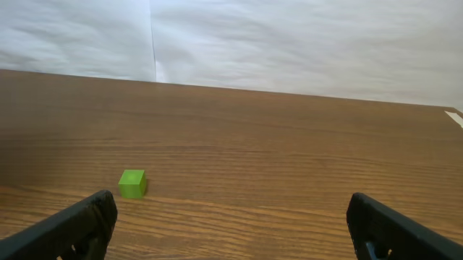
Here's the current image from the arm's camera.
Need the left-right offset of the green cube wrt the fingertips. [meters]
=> left by 0.127 m
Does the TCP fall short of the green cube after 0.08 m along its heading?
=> yep
